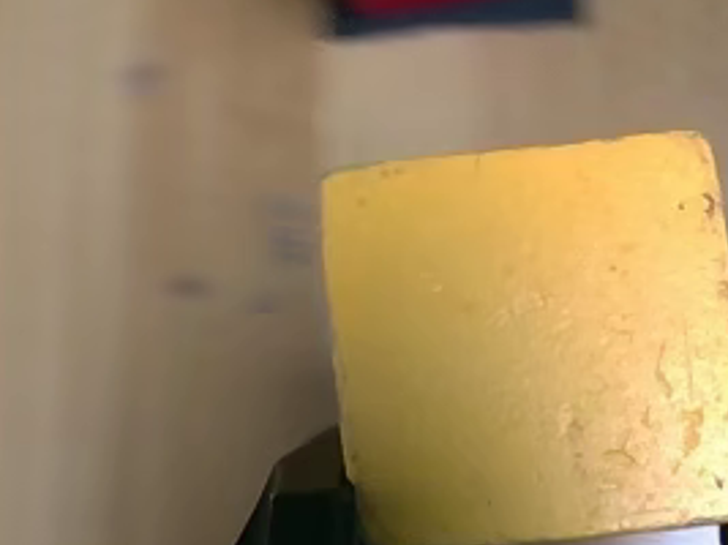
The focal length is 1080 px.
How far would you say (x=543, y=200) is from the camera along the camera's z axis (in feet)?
0.366

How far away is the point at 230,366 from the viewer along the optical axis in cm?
19.8

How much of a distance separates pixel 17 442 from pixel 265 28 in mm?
92

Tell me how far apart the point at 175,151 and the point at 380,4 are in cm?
4.8

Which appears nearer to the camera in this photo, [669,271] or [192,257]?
[669,271]

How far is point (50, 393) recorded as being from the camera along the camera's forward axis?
200 mm

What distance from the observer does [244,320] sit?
0.200 metres

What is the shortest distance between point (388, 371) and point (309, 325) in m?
0.089

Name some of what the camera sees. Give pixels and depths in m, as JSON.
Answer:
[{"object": "yellow matte cube", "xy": [549, 344], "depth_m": 0.108}]

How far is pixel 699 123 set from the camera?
0.200 m

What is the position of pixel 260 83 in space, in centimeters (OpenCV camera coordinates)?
(-2.0, -3.6, 21.4)

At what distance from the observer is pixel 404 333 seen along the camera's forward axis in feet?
0.363

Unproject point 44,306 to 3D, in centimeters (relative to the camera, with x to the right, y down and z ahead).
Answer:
(-6.0, 0.7, 20.6)

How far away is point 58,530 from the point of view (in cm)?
19.2

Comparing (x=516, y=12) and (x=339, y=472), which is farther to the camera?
(x=516, y=12)

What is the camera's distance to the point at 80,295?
0.206m
